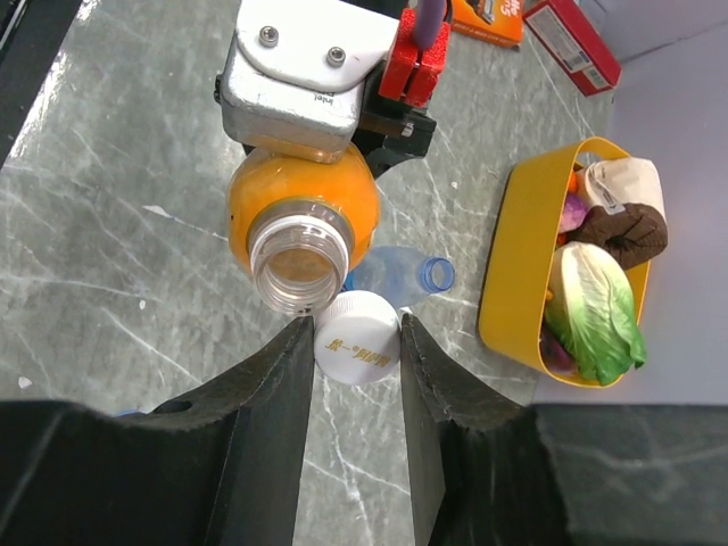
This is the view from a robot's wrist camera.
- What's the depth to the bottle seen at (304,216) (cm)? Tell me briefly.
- Depth: 14.4 centimetres.
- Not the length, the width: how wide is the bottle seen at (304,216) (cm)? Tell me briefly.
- Around 5.3 centimetres, I'd say.
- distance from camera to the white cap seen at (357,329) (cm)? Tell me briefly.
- It's roughly 14.2 centimetres from the lens.
